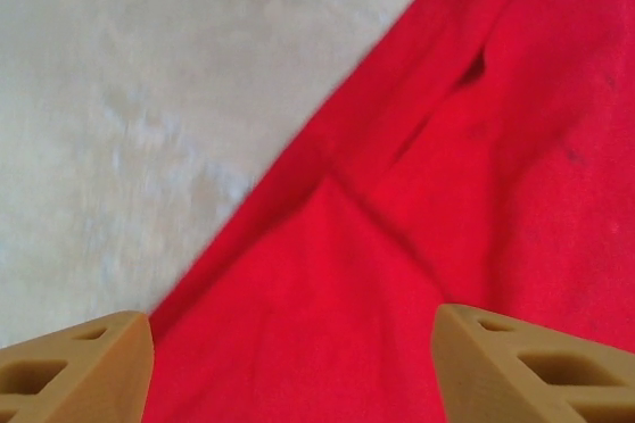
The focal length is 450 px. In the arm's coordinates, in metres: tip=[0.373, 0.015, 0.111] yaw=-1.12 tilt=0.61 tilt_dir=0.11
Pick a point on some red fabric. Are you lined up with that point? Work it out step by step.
Red fabric: pixel (475, 171)
Where the gripper would land if lowered straight down: (235, 273)
Gap right in the picture ≈ 0.106 m
Gap up in the picture ≈ 0.045 m
Picture right, in the arm's axes = (cos(yaw), sin(yaw)) = (cos(-1.12), sin(-1.12)) = (0.436, -0.900)
Picture up, in the arm's axes = (-sin(yaw), cos(yaw)) = (0.900, 0.436)
Move = gap right × picture right + gap up × picture up = 0.106 × (0.436, -0.900) + 0.045 × (0.900, 0.436) = (0.087, -0.076) m
New position = tip + move = (0.373, 0.015) + (0.087, -0.076) = (0.460, -0.061) m
Length of the move = √(0.087² + (-0.076)²) = 0.116 m
Lined up (within 0.02 m)? 0.116 ≥ 0.02, so no
